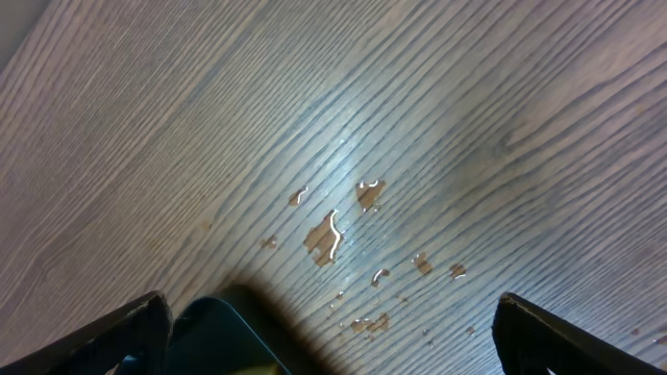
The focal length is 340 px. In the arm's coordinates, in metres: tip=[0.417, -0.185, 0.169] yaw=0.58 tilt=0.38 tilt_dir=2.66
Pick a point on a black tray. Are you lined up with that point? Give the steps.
Black tray: pixel (224, 333)
Going straight down, the gripper lands at: (374, 210)
Gap right in the picture ≈ -0.131 m
Gap up in the picture ≈ -0.116 m
Picture right, in the arm's axes = (cos(yaw), sin(yaw)) = (cos(0.58), sin(0.58)) = (0.836, 0.548)
Picture up, in the arm's axes = (-sin(yaw), cos(yaw)) = (-0.548, 0.836)
Move = gap right × picture right + gap up × picture up = -0.131 × (0.836, 0.548) + (-0.116) × (-0.548, 0.836) = (-0.046, -0.169) m
Goal = tip + move = (0.417, -0.185) + (-0.046, -0.169) = (0.371, -0.354) m
Distance to move = √((-0.046)² + (-0.169)²) = 0.175 m
Lined up (within 0.02 m)? 0.175 ≥ 0.02, so no
